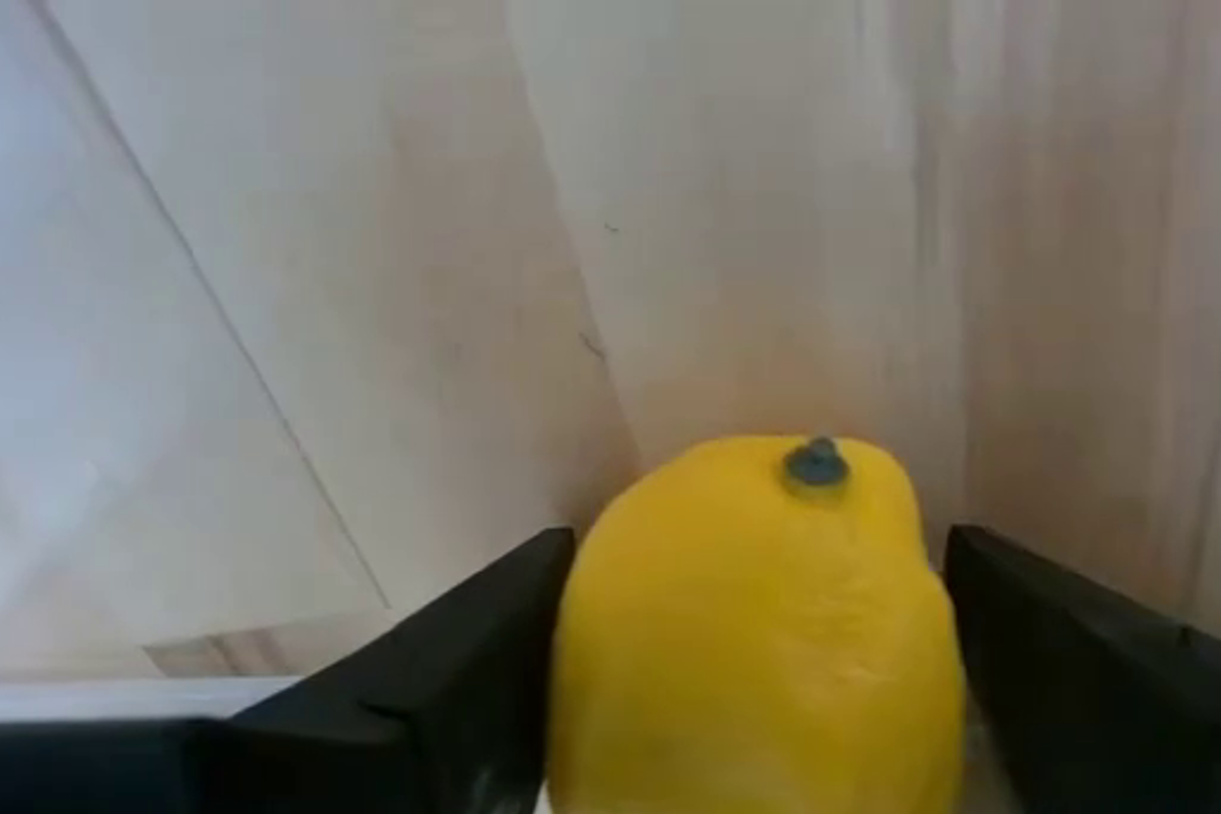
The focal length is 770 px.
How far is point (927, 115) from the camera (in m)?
0.08
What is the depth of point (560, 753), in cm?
8.3
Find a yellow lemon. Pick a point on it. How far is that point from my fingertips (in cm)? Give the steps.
Where the fingertips would meet: at (762, 565), depth ≈ 10.9 cm
Yellow lemon: at (758, 724), depth ≈ 7.4 cm
Forward = object depth − fingertip depth = 7.4 − 10.9 = -3.5 cm
Right of the fingertips ≈ -0.4 cm
Down from the fingertips ≈ 1.0 cm
Straight-line distance = √(forward² + right² + down²) = √((-3.5)² + (-0.4)² + 1.0²) = 3.7 cm
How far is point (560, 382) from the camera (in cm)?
10.0
